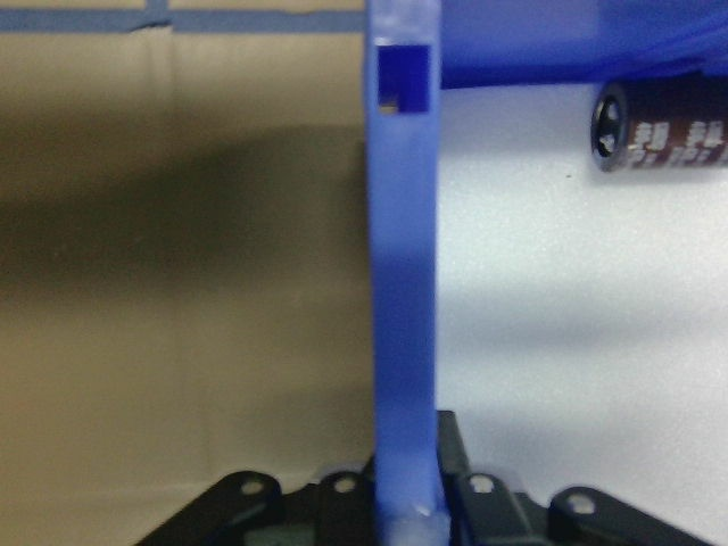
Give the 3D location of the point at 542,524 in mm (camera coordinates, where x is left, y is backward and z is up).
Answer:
(-33, -100, -48)

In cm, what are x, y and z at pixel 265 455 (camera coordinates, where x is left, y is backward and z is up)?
(5.5, -28.3, -9.8)

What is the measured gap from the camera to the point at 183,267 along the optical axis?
258 mm

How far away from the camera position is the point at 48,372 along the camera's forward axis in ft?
0.86

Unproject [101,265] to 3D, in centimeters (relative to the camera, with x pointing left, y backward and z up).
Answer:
(12.9, -25.3, 0.4)

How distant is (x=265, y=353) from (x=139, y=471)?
0.305 ft

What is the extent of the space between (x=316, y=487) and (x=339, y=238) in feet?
0.53

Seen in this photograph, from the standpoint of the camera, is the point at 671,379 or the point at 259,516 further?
the point at 671,379

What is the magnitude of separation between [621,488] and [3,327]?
0.34 m

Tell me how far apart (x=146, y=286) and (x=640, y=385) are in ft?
0.89

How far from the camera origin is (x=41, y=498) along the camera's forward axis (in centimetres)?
27.4

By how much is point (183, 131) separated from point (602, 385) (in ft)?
0.84

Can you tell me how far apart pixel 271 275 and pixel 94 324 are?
90 mm

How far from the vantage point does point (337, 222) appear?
26.0 cm

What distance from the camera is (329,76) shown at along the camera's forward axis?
24.4 centimetres

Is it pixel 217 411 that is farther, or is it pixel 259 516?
pixel 217 411

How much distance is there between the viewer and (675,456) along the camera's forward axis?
0.31 metres

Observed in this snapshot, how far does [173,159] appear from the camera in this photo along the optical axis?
246mm

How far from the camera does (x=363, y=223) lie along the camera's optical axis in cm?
26.1

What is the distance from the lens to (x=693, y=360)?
29.5 cm

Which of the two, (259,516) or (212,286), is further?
(212,286)
